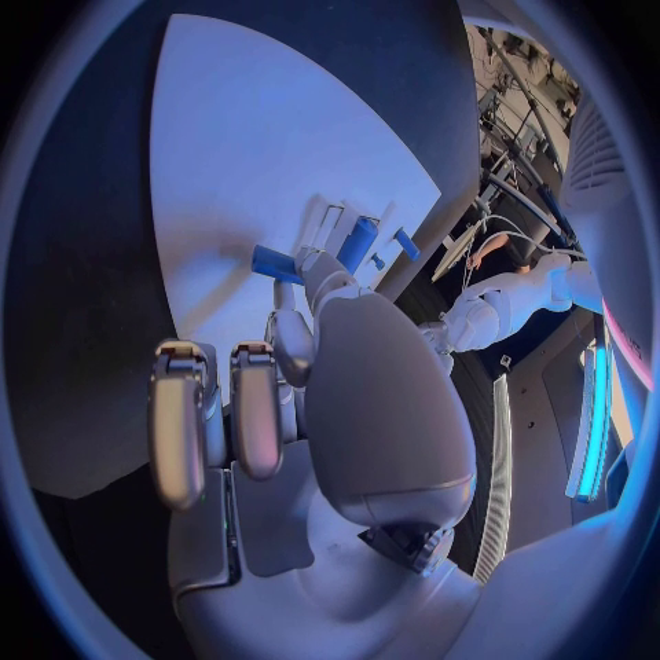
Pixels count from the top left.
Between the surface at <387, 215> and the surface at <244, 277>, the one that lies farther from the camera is the surface at <387, 215>.
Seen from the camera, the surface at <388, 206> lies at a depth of 20.3 centimetres.
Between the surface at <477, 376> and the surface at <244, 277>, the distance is 280.6 centimetres.
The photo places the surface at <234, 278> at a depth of 13.7 centimetres.
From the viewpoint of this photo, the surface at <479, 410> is 161.1 centimetres away.
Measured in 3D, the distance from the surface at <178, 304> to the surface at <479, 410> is 252.3 centimetres.
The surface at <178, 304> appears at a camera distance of 11.1 centimetres.
